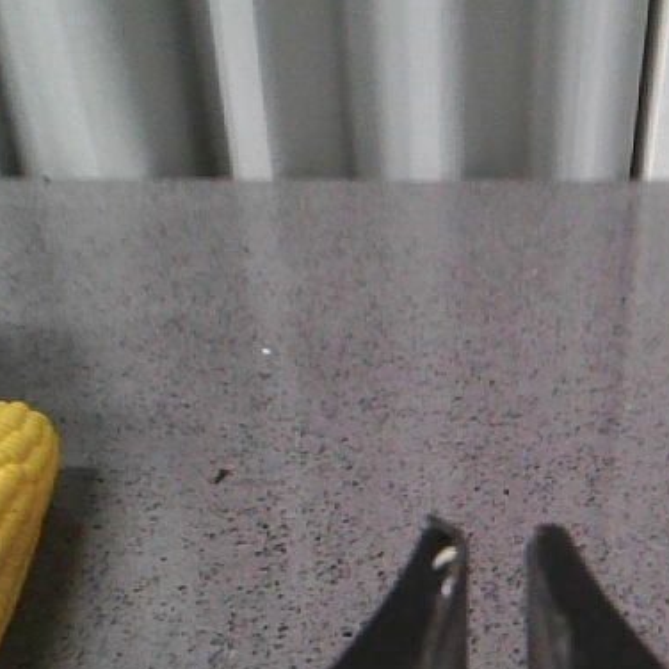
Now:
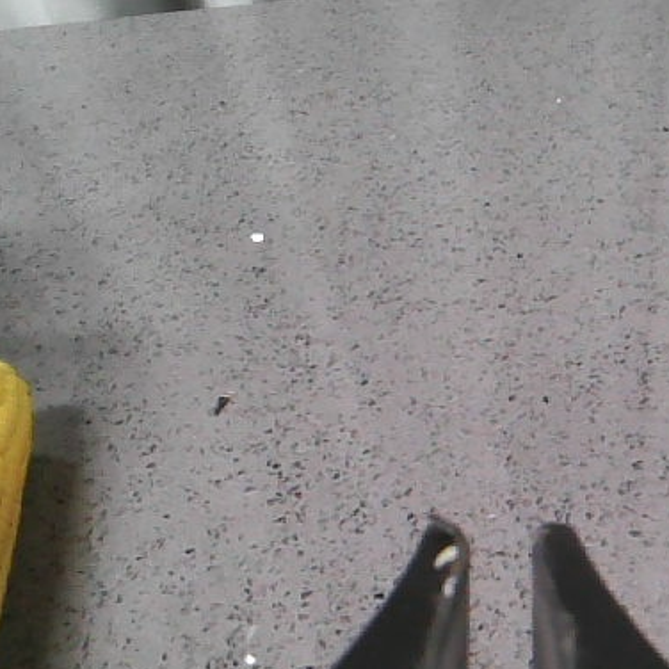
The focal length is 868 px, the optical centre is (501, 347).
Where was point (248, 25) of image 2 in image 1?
[273, 195]
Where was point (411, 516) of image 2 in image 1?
[381, 574]
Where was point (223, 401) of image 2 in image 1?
[223, 473]
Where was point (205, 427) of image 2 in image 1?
[205, 492]
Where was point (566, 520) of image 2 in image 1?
[516, 586]
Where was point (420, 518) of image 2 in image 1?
[390, 575]
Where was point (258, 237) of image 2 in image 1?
[267, 350]
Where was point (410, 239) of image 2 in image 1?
[399, 362]
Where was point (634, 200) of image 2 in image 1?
[593, 349]
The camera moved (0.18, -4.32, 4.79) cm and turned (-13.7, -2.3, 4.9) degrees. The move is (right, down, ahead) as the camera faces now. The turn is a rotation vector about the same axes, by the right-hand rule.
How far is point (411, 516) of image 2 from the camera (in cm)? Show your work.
In image 1: (381, 574)
Lens distortion: small
With the camera's turn undone = (381, 574) rotated by (13.7, 2.3, -4.9) degrees = (430, 369)
Disparity in y = 369 − 516 = -147 px
Pixels from centre = 369 − 347 = 22 px
Depth = (focal length × move down − pixels from centre × move ahead) ÷ disparity = (868 × (-4.32) − 22 × 4.79) ÷ (-147) = (-3749.76 − 105.38) ÷ (-147) = -3855.14 ÷ (-147) = 26.2 cm
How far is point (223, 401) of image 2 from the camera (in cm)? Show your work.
In image 1: (223, 473)
Lens distortion: small
With the camera's turn undone = (223, 473) rotated by (13.7, 2.3, -4.9) degrees = (266, 286)
Disparity in y = 286 − 401 = -115 px
Pixels from centre = 286 − 347 = -61 px
Depth = (focal length × move down − pixels from centre × move ahead) ÷ disparity = (868 × (-4.32) − (-61) × 4.79) ÷ (-115) = (-3749.76 − (-292.19)) ÷ (-115) = -3457.57 ÷ (-115) = 30.1 cm
